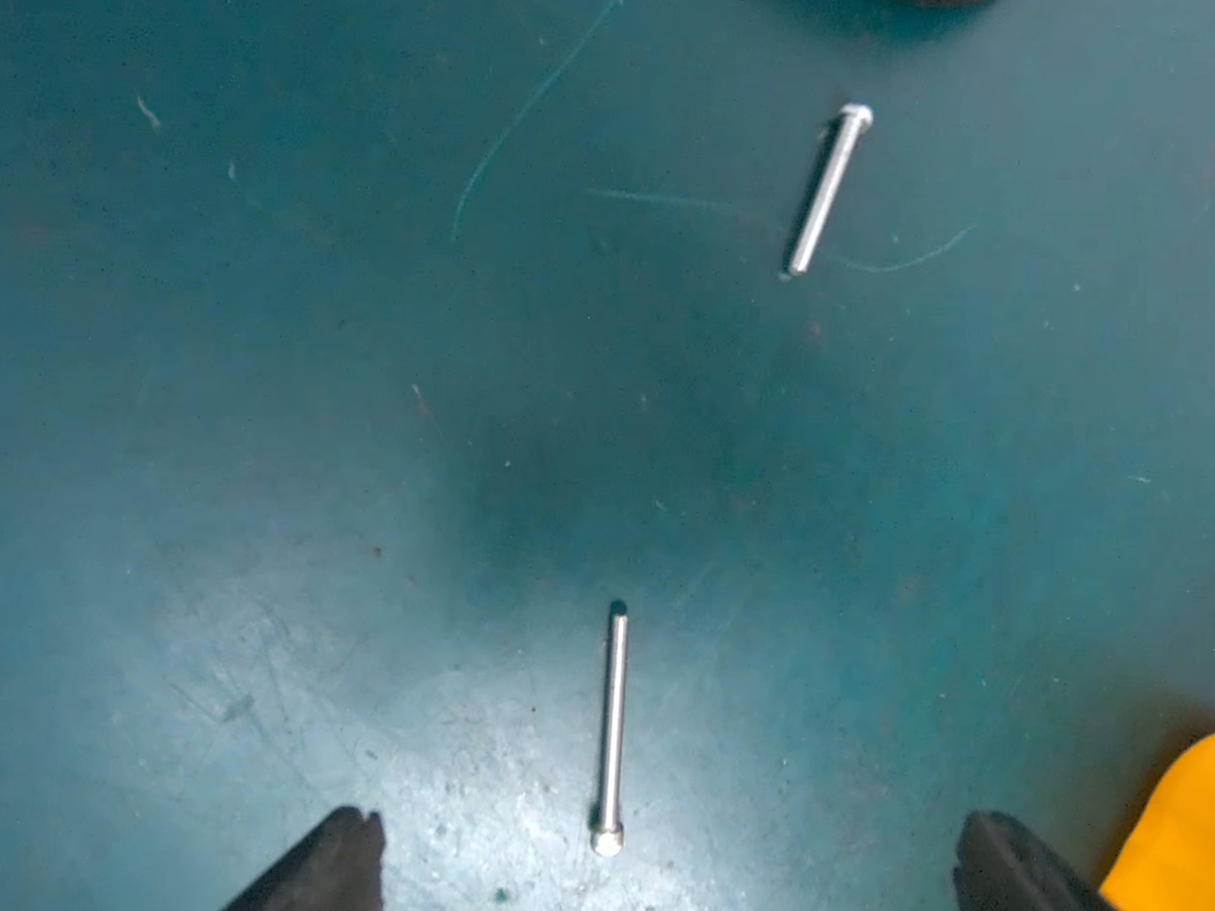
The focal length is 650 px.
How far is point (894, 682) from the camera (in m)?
0.182
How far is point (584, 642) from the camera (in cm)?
16.1
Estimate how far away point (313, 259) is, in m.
0.144
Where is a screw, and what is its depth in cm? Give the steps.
Position in the image: (852, 118)
Edge pixels: (792, 276), (860, 105)
Size in pixels = √((860 - 792)² + (276 - 105)²) = 184 px
True size ≈ 4.6 cm
Distance = focal length × true size / size in pixels = 650 × 4.6 / 184 = 16.2 cm
